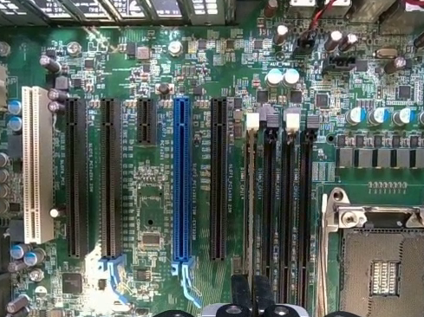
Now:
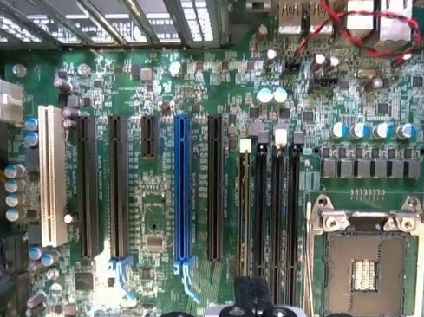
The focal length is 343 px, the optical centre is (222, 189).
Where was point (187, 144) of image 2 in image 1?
[188, 129]
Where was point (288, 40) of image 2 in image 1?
[300, 16]
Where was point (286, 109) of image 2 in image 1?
[298, 92]
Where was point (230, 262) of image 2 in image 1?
[234, 262]
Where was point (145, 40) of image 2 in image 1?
[142, 15]
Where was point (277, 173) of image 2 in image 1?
[287, 163]
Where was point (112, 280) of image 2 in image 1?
[103, 281]
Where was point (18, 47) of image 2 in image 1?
[1, 22]
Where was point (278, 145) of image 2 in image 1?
[290, 131]
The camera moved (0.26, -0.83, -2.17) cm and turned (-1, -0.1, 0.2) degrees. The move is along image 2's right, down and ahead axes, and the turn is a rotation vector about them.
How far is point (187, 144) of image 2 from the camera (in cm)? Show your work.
In image 1: (188, 129)
Lens distortion: small
With the camera's turn undone = (188, 129) rotated by (1, 0.1, -0.2) degrees = (188, 123)
Shift in y = 123 - 144 = -21 px
Pixels from centre = 123 - 189 = -66 px
Depth = (focal length * move down - pixels from centre * move ahead) / shift = (343 * (-0.83) - (-66) * (-2.17)) / (-21) = (-284.69 - 143.22) / (-21) = -427.91 / (-21) = 20.4 cm
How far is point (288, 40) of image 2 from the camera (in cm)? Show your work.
In image 1: (300, 16)
Lens distortion: small
With the camera's turn undone = (300, 16) rotated by (1, 0.1, -0.2) degrees = (301, 8)
Shift in y = 8 - 40 = -32 px
Pixels from centre = 8 - 189 = -181 px
Depth = (focal length * move down - pixels from centre * move ahead) / shift = (343 * (-0.83) - (-181) * (-2.17)) / (-32) = (-284.69 - 392.77) / (-32) = -677.46 / (-32) = 21.2 cm
